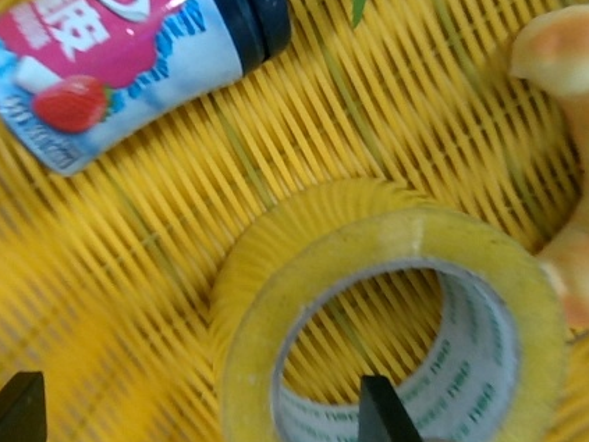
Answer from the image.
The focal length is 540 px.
[request] Depth reading at the surface at (504, 111) in inches? Format: JSON
[reply] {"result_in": 8.2}
[request] Any tape in view? Format: JSON
[reply] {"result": true}
